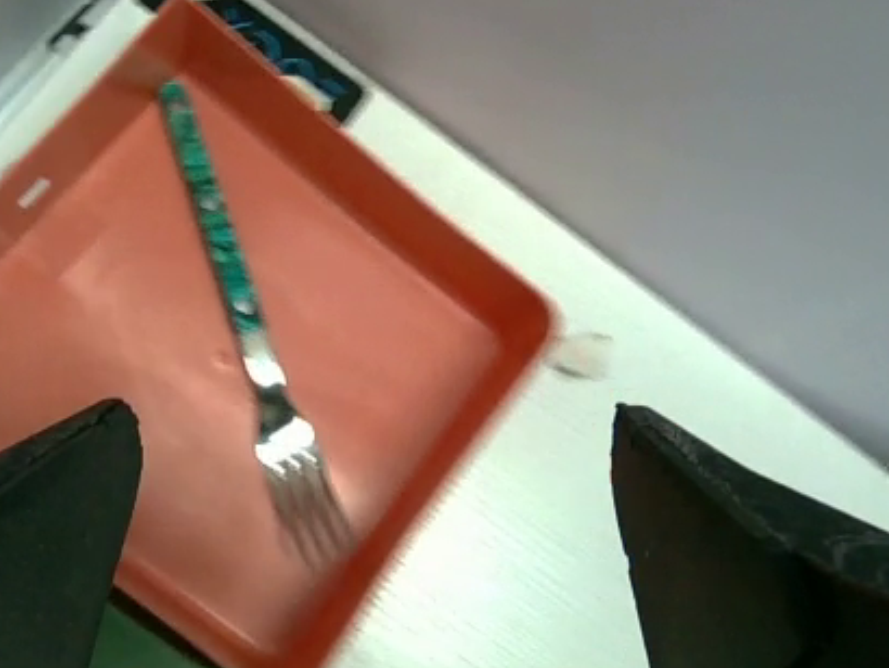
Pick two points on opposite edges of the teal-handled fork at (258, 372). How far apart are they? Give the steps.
True size ≈ 21.5 cm
Endpoints: (158, 97), (328, 561)
Apparent size = sqrt((328 - 158)^2 + (561 - 97)^2) = 494 px
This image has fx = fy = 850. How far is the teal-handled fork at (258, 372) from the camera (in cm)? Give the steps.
Depth = focal length * true size / apparent size = 850 * 21.5 / 494 = 37.0 cm
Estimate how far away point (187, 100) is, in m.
0.373
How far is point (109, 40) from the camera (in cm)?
37.9
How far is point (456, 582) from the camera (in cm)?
37.8
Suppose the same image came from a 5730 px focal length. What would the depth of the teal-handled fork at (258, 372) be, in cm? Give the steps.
Depth = focal length * true size / apparent size = 5730 * 21.5 / 494 = 249.4 cm
